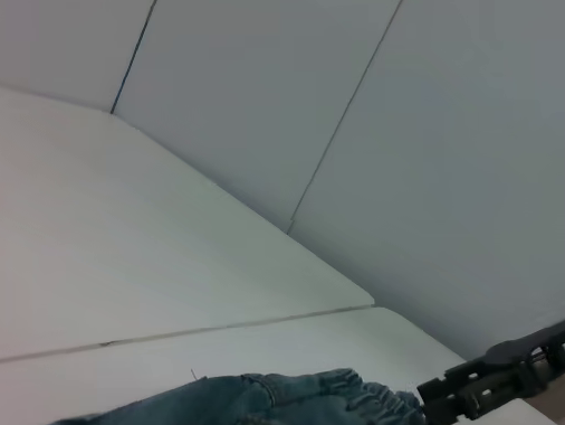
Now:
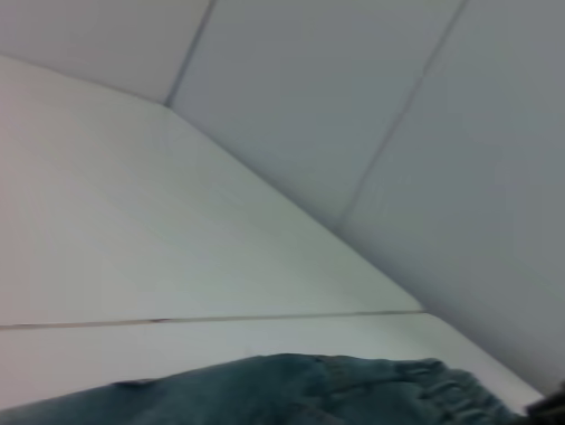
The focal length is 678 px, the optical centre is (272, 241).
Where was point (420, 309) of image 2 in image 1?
[372, 303]
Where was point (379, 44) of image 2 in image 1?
[318, 43]
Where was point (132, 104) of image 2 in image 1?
[75, 114]
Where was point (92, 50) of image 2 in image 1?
[30, 63]
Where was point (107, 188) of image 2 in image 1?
[52, 208]
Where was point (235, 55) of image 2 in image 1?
[176, 59]
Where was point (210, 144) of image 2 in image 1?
[158, 150]
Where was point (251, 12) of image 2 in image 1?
[190, 16]
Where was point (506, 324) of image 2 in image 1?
[456, 312]
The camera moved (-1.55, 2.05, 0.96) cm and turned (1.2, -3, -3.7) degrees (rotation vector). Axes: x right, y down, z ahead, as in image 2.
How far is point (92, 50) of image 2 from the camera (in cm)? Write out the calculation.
Same point in image 1: (30, 63)
Lens distortion: small
With the camera's turn undone = (30, 63) rotated by (-1.2, 3, 3.7) degrees = (82, 67)
Parallax in y = 67 − 50 = 17 px
Pixels from centre = 67 − 241 = -174 px
Depth = (focal length × move down − pixels from centre × move ahead) / parallax = (678 × 2.05 − (-174) × 0.96) / 17 = (1389.9 − (-167.04)) / 17 = 1556.94 / 17 = 91.6 cm
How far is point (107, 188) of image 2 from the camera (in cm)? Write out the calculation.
Same point in image 1: (52, 208)
Lens distortion: small
With the camera's turn undone = (52, 208) rotated by (-1.2, 3, 3.7) degrees = (93, 210)
Parallax in y = 210 − 188 = 22 px
Pixels from centre = 210 − 241 = -31 px
Depth = (focal length × move down − pixels from centre × move ahead) / parallax = (678 × 2.05 − (-31) × 0.96) / 22 = (1389.9 − (-29.76)) / 22 = 1419.66 / 22 = 64.5 cm
